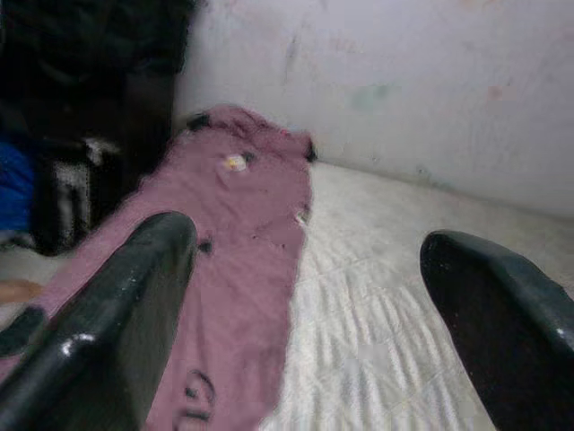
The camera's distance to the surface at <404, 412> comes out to 51.5cm.
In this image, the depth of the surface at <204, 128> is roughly 123.1cm.
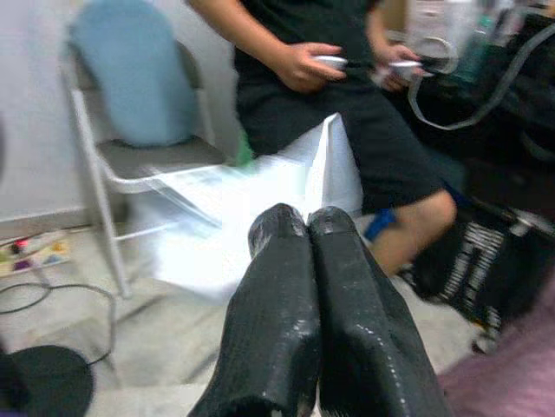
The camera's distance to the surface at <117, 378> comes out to 86.6cm.
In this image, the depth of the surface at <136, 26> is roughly 100.3cm.
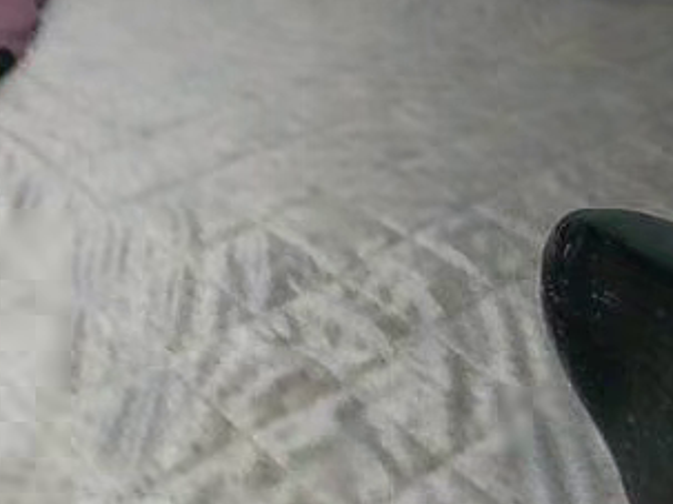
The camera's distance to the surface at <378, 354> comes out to 69.8cm.
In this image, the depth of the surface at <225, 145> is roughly 91.1cm.
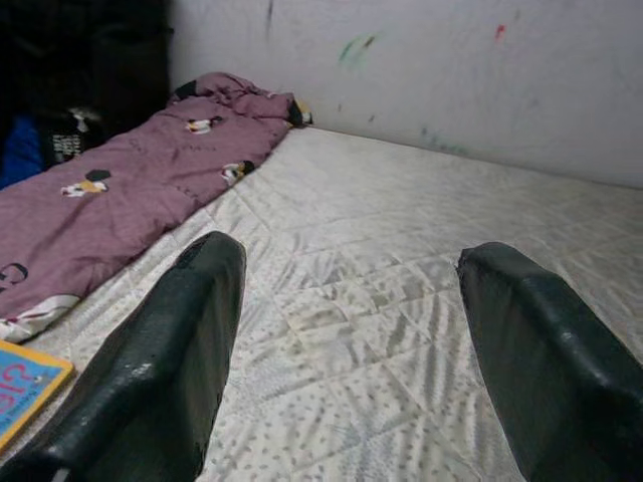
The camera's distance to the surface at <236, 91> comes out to 139.4cm.
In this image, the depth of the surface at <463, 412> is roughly 52.6cm.
